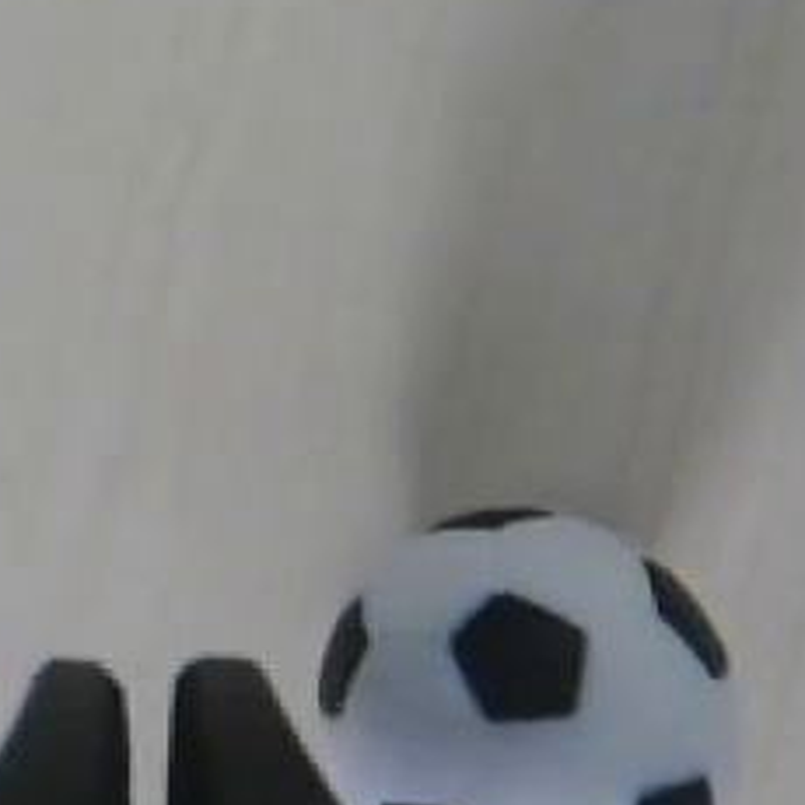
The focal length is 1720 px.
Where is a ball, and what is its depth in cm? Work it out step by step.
Location: (530, 705)
Endpoints: (327, 726), (733, 726)
Size in the image = 733 − 327 = 406 px
Real size ≈ 3.3 cm
Distance from the camera = focal length × real size ÷ size in the image = 1720 × 3.3 ÷ 406 = 14.0 cm
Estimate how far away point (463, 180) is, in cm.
15.8
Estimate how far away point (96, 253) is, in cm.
16.2
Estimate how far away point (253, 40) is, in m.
0.156
